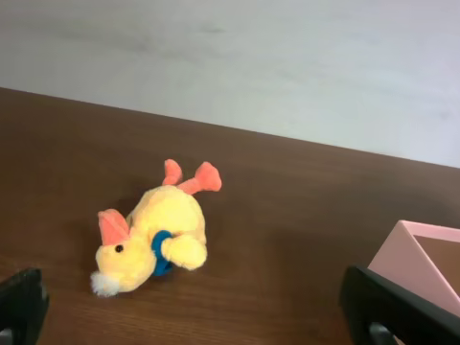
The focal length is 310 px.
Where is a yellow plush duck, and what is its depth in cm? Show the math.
Position in the image: (153, 240)
Edge pixels: (99, 222), (205, 234)
Apparent span = √((205 - 99)² + (234 - 222)²) = 107 px
Actual span ≈ 9.6 cm
Depth = focal length × actual span / apparent span = 310 × 9.6 / 107 = 27.8 cm
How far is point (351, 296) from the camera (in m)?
0.09
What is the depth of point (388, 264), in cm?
25.4
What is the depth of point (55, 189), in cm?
37.7
